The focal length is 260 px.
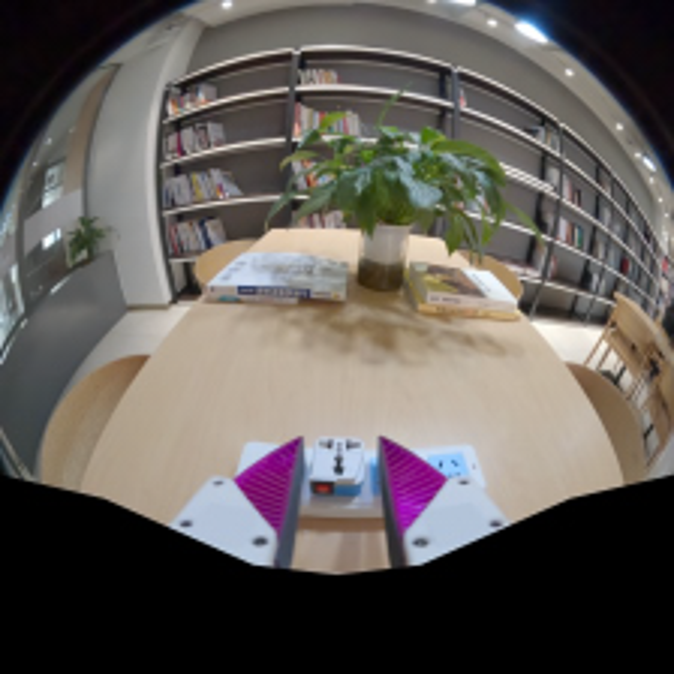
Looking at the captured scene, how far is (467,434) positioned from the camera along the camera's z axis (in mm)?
238

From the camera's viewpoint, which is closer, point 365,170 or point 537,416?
point 537,416

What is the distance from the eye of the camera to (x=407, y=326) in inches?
15.83

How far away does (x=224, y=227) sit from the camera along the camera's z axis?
1.917m

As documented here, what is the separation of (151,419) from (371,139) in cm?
182.2

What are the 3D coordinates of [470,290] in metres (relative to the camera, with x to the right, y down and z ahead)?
(0.250, -0.086, 0.446)

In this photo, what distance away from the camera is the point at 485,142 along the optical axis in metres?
1.381

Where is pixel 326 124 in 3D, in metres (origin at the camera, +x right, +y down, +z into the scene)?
(-0.024, -0.458, 0.431)

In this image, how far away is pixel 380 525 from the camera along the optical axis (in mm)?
164

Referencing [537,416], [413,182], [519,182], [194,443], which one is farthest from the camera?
[519,182]

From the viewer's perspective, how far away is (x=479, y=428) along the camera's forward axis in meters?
0.243

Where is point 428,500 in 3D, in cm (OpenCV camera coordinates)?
(3.6, 6.4, 8.3)

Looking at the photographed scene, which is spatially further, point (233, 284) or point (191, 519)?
point (233, 284)

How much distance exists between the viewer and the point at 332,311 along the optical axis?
0.432 m

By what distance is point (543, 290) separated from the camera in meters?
2.085

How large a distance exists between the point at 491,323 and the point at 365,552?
0.425 m

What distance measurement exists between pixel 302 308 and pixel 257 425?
0.776ft

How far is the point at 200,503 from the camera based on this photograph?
0.250ft

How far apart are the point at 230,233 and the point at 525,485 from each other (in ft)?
7.591

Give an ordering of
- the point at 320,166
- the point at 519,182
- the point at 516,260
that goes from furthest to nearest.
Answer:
the point at 516,260
the point at 519,182
the point at 320,166

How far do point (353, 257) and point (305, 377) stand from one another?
0.454m

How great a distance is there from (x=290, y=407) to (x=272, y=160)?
199.7 centimetres

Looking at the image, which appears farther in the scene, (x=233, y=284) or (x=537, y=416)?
(x=233, y=284)
